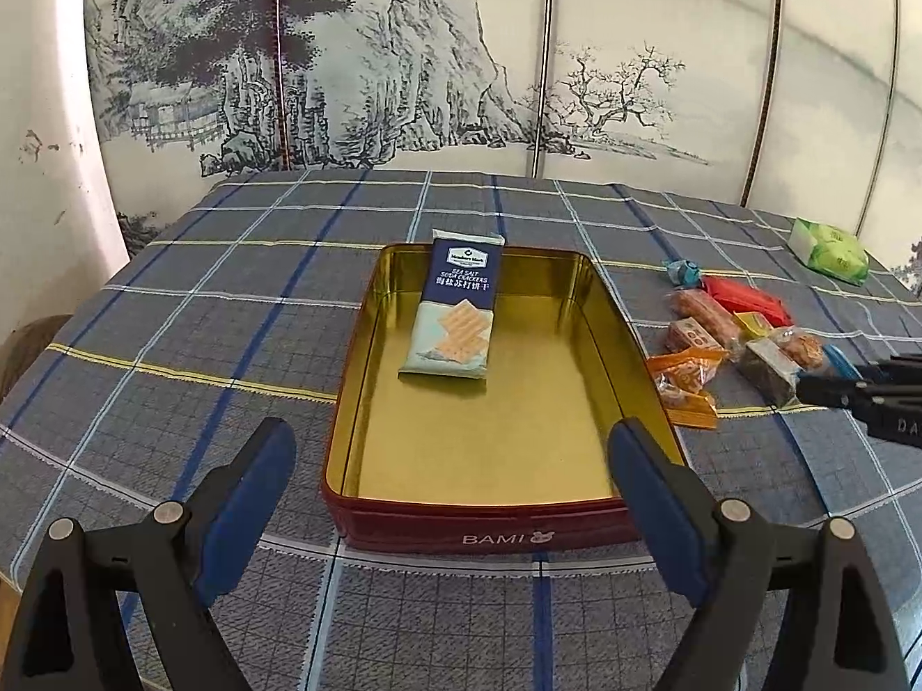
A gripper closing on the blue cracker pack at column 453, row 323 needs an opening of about 2.0 inches.
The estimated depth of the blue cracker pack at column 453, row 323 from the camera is 11.9 inches.
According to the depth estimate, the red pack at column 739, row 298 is 15.1 inches from the camera.
